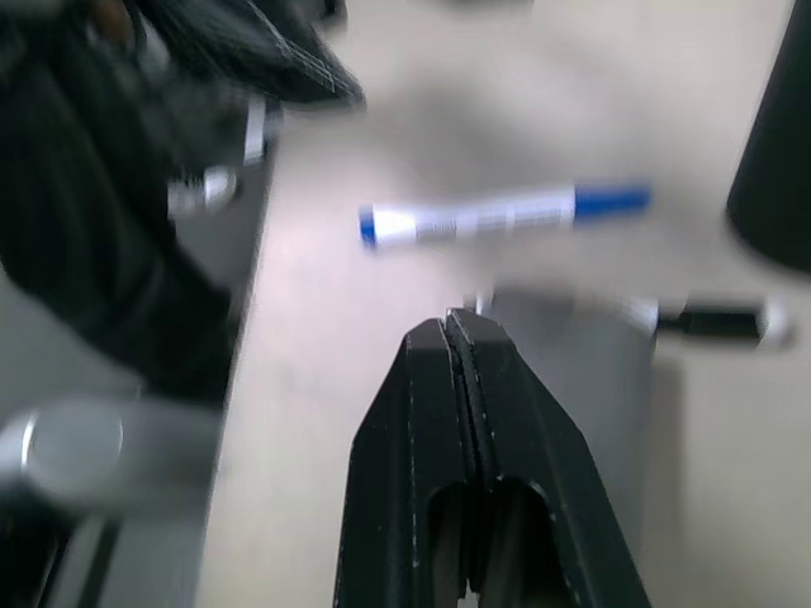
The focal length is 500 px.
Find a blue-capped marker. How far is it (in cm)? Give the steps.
Position in the image: (567, 205)
Edge pixels: (360, 229), (651, 198)
Apparent span = √((651 - 360)² + (229 - 198)²) = 293 px
True span ≈ 11.6 cm
Distance from the camera = focal length × true span / apparent span = 500 × 11.6 / 293 = 19.8 cm
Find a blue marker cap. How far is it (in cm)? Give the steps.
Position in the image: (626, 199)
Edge pixels: (575, 203), (648, 201)
Apparent span = √((648 - 575)² + (203 - 201)²) = 73 px
True span ≈ 2.8 cm
Distance from the camera = focal length × true span / apparent span = 500 × 2.8 / 73 = 19.2 cm
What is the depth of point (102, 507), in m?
0.343
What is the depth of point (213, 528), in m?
0.151
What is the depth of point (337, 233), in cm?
21.5
